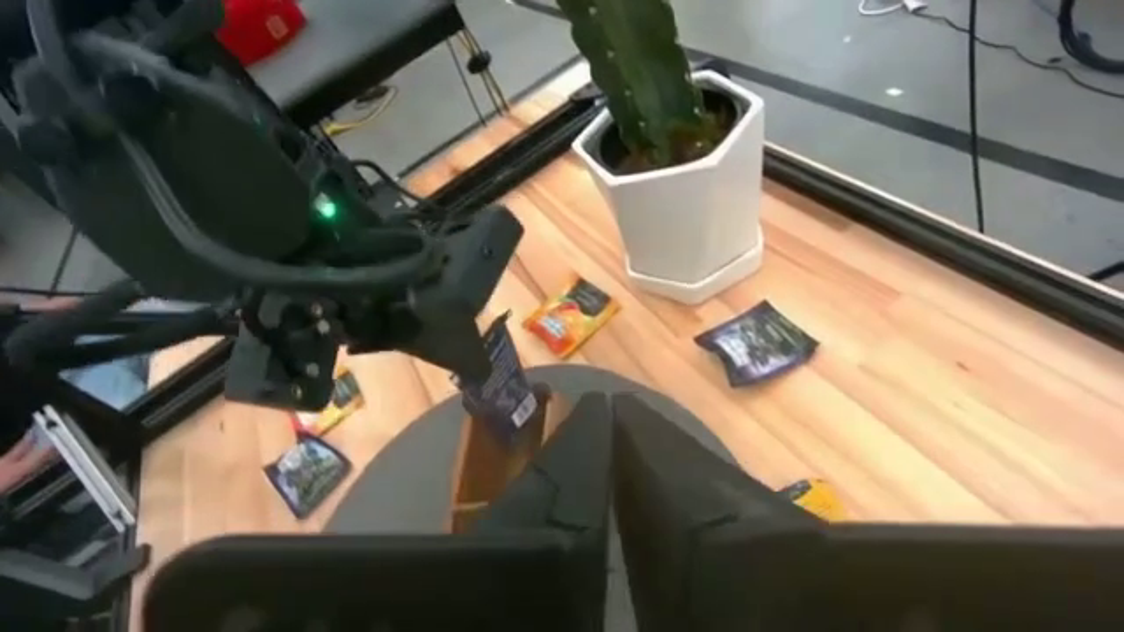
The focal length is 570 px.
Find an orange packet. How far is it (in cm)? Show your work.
Location: (575, 309)
Opposite edges: (543, 340), (597, 290)
Apparent size = sqrt((597 - 543)^2 + (340 - 290)^2) = 74 px
True size: about 7.0 cm
Depth = focal length * true size / apparent size = 570 * 7.0 / 74 = 53.9 cm
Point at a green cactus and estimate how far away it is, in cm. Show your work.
Location: (622, 28)
Opposite edges: (600, 90), (684, 55)
Apparent size = sqrt((684 - 600)^2 + (90 - 55)^2) = 91 px
True size: about 6.2 cm
Depth = focal length * true size / apparent size = 570 * 6.2 / 91 = 38.8 cm
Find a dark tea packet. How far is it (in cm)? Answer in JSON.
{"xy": [759, 344], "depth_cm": 43.1}
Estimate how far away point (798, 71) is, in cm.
209.9
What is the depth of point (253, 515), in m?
0.531
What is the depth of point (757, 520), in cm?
6.1
